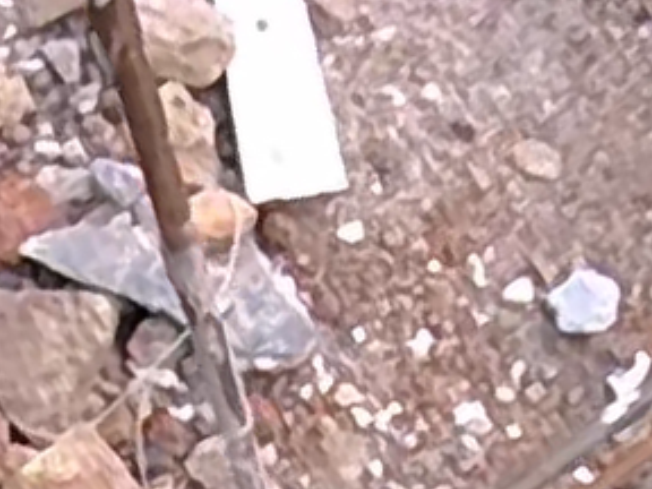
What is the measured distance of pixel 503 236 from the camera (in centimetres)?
73.8

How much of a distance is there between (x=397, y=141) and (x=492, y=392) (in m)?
0.130

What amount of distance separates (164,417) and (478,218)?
18.7 centimetres

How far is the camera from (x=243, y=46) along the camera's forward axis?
2.360 ft

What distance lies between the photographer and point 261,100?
71.1cm

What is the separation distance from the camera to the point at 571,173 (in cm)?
76.3

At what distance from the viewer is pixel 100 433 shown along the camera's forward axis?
0.645 m

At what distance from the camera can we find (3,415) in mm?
645

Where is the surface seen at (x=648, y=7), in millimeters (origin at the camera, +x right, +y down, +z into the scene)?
(177, -131, 838)

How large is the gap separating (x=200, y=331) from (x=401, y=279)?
0.360 m

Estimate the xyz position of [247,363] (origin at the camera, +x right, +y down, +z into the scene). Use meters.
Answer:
(-0.035, 0.053, 0.666)

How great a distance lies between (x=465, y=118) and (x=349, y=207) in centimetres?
8.2

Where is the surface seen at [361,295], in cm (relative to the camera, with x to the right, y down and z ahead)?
(1.6, 2.4, 70.8)

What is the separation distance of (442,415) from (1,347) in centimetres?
20.8

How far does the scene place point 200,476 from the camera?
2.182 feet

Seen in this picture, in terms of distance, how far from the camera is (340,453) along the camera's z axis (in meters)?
0.682

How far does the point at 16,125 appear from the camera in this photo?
2.308 ft

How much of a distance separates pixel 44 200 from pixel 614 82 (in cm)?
31.7
